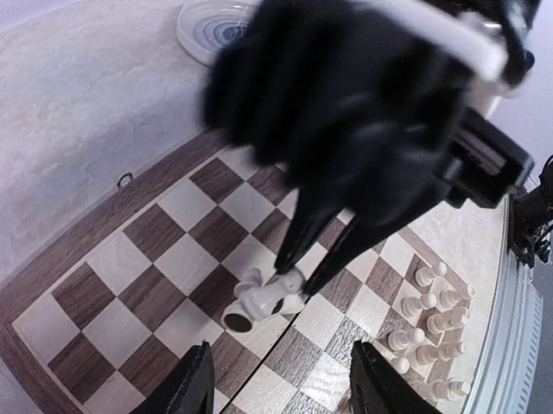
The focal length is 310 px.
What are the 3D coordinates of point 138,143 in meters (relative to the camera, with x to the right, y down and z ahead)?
(-0.119, -0.055, 0.240)

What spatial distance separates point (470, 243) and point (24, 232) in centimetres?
45.6

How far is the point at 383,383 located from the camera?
65 millimetres

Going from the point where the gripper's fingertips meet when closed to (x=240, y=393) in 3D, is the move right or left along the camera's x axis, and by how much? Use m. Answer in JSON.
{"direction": "left", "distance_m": 0.022}

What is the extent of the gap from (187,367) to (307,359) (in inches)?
4.68

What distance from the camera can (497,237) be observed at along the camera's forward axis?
362 millimetres

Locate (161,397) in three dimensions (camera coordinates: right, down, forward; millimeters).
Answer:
(-28, 47, 61)

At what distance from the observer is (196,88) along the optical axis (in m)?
0.296

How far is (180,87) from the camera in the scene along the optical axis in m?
0.289

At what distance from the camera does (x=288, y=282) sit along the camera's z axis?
142mm

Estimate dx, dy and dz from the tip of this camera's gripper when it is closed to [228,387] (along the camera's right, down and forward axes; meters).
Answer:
(-0.029, 0.051, 0.057)

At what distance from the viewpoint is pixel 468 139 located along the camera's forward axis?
8.7 cm

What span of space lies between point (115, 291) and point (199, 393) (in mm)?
107

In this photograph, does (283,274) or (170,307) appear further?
(170,307)

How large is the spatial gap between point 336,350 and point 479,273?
0.797 ft

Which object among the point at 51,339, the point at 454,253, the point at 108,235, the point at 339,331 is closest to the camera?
the point at 51,339

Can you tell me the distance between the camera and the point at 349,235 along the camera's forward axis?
116mm

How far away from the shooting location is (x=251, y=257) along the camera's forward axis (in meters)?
0.198

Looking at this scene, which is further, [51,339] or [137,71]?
[137,71]

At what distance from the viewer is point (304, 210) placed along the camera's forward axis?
124 mm

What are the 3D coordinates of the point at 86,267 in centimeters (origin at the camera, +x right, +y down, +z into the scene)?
(-11.4, 3.6, 15.6)

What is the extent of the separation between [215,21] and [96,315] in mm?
383

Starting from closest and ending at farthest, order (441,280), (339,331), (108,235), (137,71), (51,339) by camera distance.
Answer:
(51,339) < (108,235) < (339,331) < (441,280) < (137,71)

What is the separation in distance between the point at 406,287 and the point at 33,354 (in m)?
0.267

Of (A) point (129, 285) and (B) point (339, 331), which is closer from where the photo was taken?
(A) point (129, 285)

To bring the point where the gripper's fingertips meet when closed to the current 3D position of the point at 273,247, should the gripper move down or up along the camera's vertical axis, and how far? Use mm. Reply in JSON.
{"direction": "up", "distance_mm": 23}

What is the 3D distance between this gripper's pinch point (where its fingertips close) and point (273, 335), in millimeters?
86
